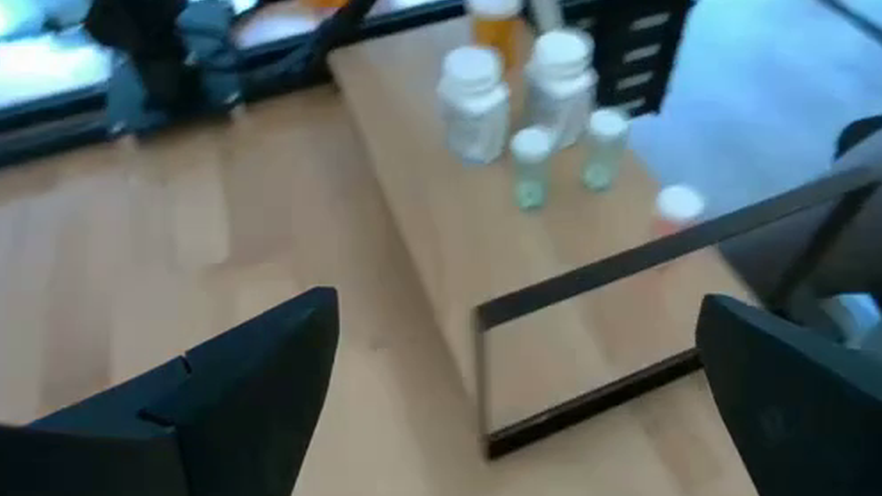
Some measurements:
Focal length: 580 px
**Question:** How about the bottle at pixel column 472, row 86, does it exceed 10 centimeters across? True or false?
**Answer:** false

**Question:** What's the span of the bottle at pixel column 472, row 86 along its longest direction?
**Answer:** 8.8 centimeters

**Question:** What's the z-distance of the white cap at pixel column 678, row 201 from the camera?
**Answer:** 35.2 centimeters

